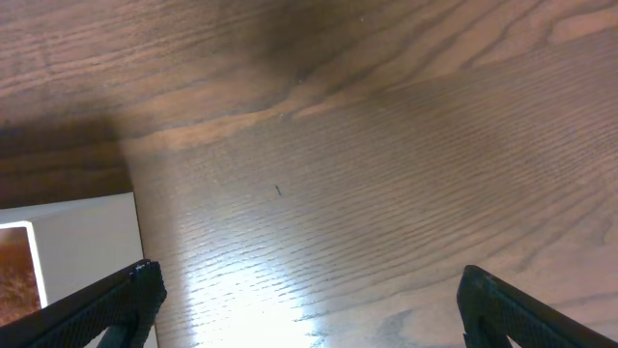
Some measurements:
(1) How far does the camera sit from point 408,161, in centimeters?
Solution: Approximately 25.8 centimeters
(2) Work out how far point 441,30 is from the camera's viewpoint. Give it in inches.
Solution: Approximately 10.0 inches
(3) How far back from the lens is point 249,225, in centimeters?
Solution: Approximately 25.2 centimeters
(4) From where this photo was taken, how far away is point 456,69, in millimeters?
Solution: Approximately 257 millimeters
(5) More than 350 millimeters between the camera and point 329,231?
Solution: No
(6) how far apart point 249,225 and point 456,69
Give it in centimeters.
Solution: Approximately 21.2 centimeters
